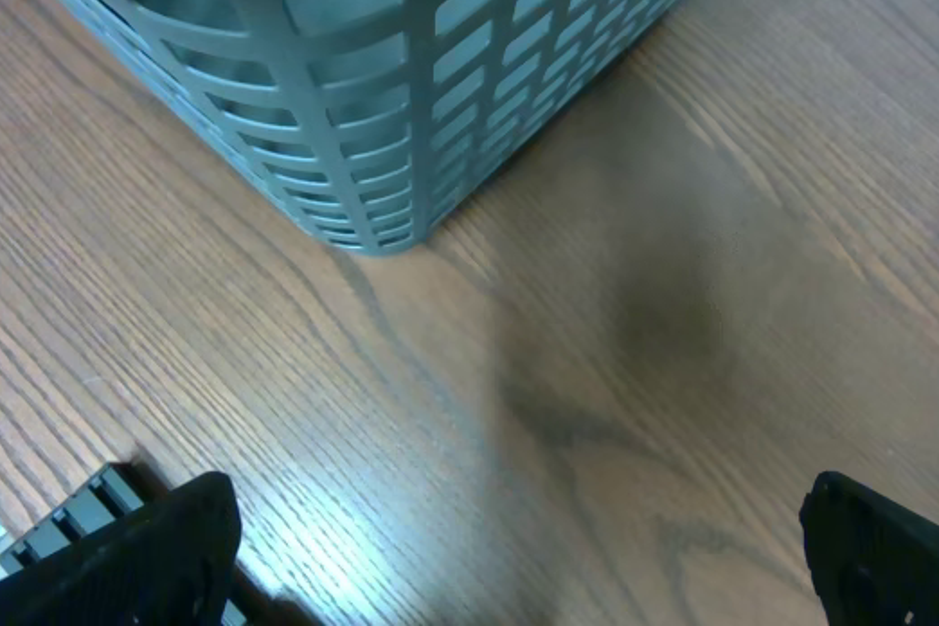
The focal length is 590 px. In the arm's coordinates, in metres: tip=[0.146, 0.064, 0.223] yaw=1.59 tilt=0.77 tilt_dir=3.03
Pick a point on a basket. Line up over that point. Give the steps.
Basket: pixel (362, 87)
Spot straight below the gripper: (457, 493)
Offset right in the picture ≈ -0.038 m
Offset up in the picture ≈ 0.106 m
Picture right, in the arm's axes = (cos(yaw), sin(yaw)) = (cos(1.59), sin(1.59)) = (-0.019, 1.000)
Picture up, in the arm's axes = (-sin(yaw), cos(yaw)) = (-1.000, -0.019)
Move = offset right · picture right + offset up · picture up = -0.038 · (-0.019, 1.000) + 0.106 · (-1.000, -0.019) = (-0.105, -0.040) m
Target = tip + move = (0.146, 0.064) + (-0.105, -0.040) = (0.041, 0.024) m
Length of the move = √((-0.105)² + (-0.040)²) = 0.112 m
Lined up before moving (within 0.02 m)? 0.112 ≥ 0.02, so no
